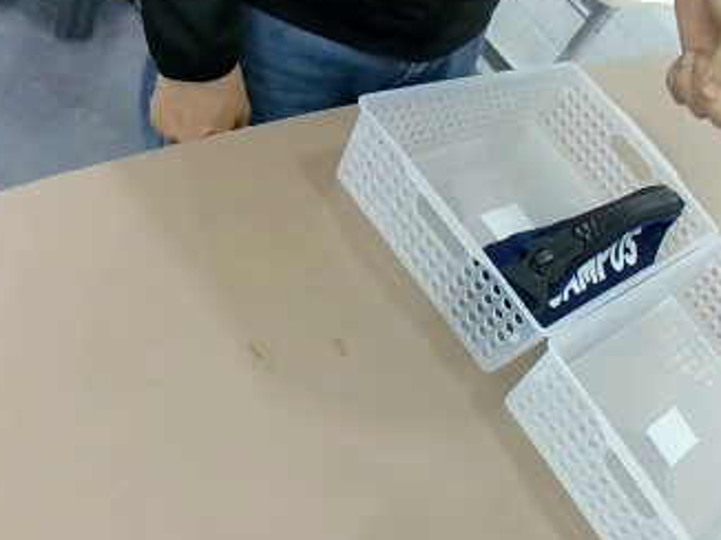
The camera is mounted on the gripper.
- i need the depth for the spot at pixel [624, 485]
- Around 0.469 m.
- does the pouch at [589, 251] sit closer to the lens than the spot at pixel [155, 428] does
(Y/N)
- N.
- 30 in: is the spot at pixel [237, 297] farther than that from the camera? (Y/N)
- N.
